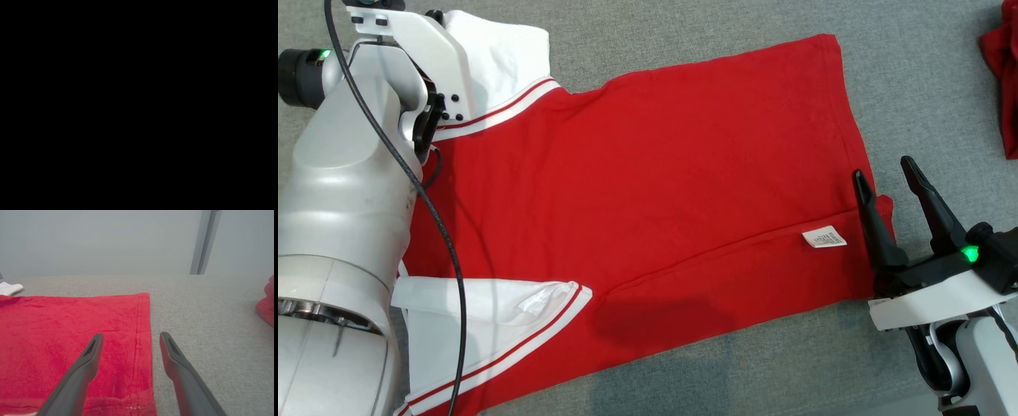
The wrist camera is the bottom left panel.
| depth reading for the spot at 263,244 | 53.7 centimetres |
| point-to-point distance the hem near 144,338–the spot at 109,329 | 4.6 centimetres |
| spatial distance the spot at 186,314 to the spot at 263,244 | 56.8 centimetres |
